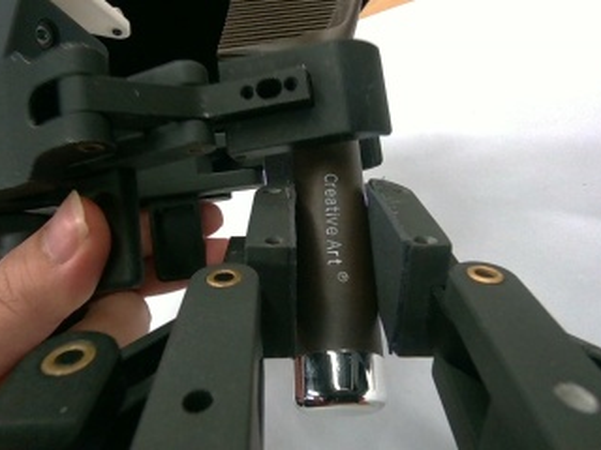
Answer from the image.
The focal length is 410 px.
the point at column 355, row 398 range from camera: 8.1 cm
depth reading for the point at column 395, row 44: 34.6 cm
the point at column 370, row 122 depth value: 8.7 cm
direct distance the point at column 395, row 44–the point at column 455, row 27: 5.7 cm
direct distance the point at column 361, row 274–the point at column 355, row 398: 2.6 cm
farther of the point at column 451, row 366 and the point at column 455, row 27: the point at column 455, row 27
